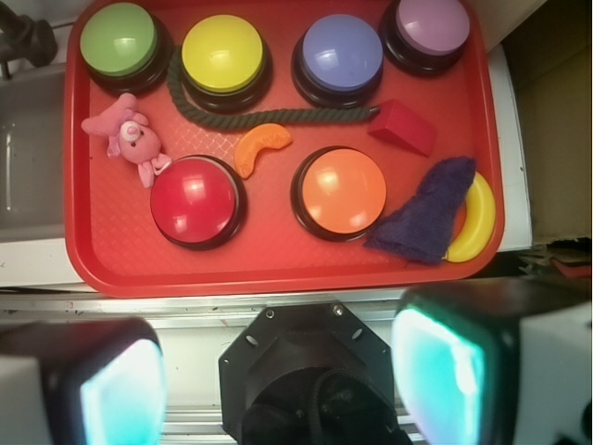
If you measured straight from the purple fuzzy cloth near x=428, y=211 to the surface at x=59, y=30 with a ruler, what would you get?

40.8 cm

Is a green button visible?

Yes

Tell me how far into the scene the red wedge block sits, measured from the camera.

27.2 cm

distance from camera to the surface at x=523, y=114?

29.5 cm

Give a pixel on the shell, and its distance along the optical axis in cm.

Shell not found

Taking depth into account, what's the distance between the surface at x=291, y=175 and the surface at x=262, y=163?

2.9 cm

